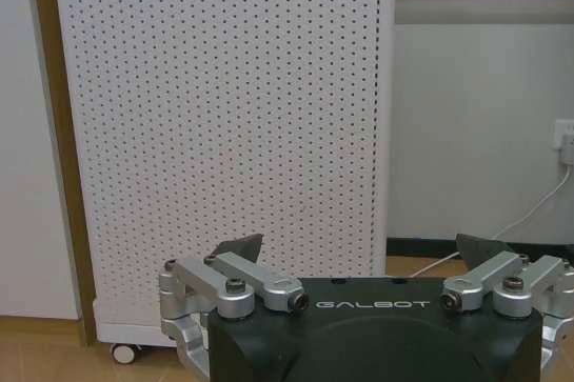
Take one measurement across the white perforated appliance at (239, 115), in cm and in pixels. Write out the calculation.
True size ≈ 53.9 cm
Endpoints: (73, 115), (387, 115)
Apparent size = 387 − 73 = 314 px
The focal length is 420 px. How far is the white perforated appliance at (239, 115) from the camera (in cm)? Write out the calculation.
Distance = focal length × true size ÷ apparent size = 420 × 53.9 ÷ 314 = 72.1 cm
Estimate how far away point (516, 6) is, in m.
1.090
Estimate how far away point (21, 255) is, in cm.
81.0
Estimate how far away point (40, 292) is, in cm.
82.6
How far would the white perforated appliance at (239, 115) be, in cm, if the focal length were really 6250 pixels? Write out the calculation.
Distance = focal length × true size ÷ apparent size = 6250 × 53.9 ÷ 314 = 1072.9 cm
